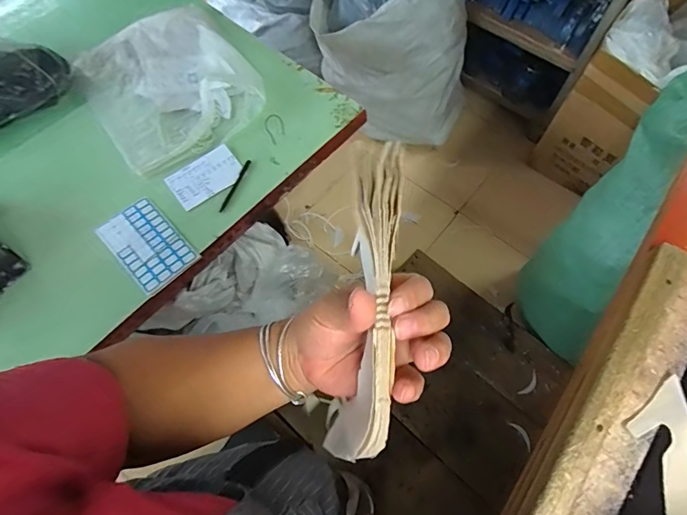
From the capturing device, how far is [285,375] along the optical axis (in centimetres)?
31.9

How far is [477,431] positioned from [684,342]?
858 millimetres

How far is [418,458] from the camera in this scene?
1.191 meters

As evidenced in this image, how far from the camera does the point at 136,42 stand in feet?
3.396

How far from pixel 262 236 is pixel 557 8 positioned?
137.5cm

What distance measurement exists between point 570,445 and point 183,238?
758mm

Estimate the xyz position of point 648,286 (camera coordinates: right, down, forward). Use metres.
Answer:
(0.351, 0.034, 0.454)

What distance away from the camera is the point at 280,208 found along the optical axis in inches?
67.66

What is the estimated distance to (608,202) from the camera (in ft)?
3.294

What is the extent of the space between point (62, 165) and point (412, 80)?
1.244 meters

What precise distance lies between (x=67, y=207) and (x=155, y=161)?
197 mm

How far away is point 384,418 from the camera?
0.255 metres

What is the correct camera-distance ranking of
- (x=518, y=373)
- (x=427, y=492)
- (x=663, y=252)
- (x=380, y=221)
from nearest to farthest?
(x=380, y=221) → (x=663, y=252) → (x=427, y=492) → (x=518, y=373)

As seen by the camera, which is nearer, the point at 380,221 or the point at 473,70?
the point at 380,221

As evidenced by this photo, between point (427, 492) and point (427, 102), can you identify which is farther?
point (427, 102)

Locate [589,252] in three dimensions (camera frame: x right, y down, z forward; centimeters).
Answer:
(65.2, -1.4, 105.2)

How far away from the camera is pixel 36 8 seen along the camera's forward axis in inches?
44.63

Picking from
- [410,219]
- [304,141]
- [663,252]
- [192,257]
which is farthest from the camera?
[410,219]

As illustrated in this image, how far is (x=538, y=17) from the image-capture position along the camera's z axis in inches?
59.33

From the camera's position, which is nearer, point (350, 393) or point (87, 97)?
point (350, 393)

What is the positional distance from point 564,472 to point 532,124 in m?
1.654

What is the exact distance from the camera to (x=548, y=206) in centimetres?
189.4

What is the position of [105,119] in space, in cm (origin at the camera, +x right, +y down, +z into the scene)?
(-55.6, -32.5, 100.0)
